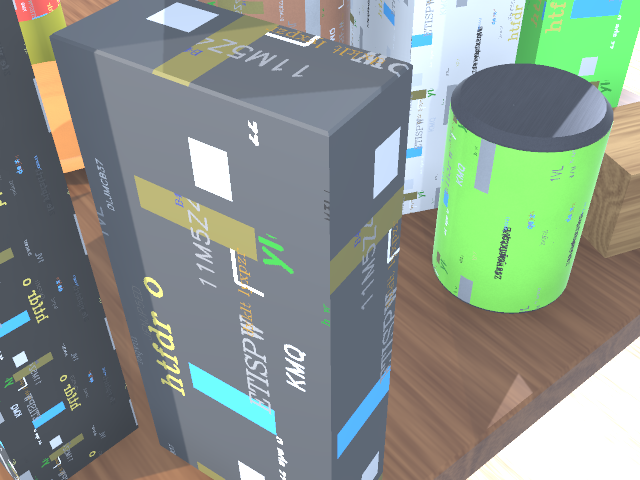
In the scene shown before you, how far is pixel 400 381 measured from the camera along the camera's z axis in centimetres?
36.3

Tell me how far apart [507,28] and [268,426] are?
24.6 centimetres

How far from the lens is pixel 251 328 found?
234 millimetres

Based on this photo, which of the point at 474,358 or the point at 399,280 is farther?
the point at 399,280

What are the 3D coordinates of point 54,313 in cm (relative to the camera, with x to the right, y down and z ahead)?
(-9.7, 2.7, 27.5)

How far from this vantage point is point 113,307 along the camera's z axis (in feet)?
1.32

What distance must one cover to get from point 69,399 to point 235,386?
8.3 cm

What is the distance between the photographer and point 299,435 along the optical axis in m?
0.26

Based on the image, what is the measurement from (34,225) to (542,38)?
0.28 m

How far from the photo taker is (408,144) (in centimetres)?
42.3

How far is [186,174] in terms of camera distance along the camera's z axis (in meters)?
0.21

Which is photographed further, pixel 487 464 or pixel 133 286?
pixel 487 464

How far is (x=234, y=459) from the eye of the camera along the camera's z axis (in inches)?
11.78

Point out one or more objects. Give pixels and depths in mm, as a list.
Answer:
- can (517, 184): 336 mm

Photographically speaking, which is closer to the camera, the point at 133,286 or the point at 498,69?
the point at 133,286

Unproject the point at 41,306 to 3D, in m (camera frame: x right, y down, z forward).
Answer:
(-0.100, 0.024, 0.269)

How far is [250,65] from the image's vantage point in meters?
0.19

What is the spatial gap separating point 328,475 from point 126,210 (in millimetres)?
114
